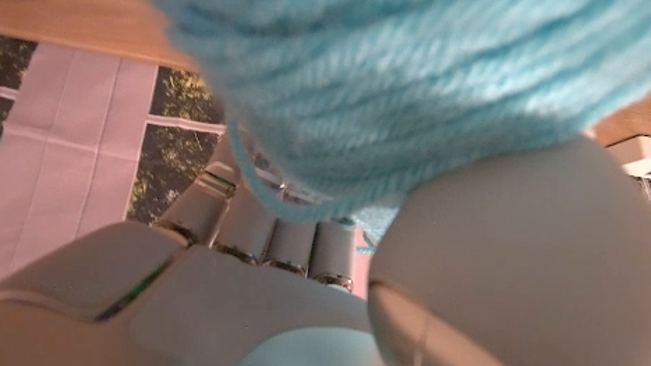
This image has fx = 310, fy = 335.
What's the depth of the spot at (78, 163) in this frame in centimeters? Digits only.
40.2
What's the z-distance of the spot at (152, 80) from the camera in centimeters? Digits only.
45.8
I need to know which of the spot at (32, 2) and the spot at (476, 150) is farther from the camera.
spot at (32, 2)
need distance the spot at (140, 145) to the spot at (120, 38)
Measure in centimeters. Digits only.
13.2
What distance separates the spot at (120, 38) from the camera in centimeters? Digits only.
41.5
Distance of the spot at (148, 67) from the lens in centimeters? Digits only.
46.1
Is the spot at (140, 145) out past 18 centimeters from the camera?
yes
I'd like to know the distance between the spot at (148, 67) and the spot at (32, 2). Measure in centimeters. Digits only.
13.1
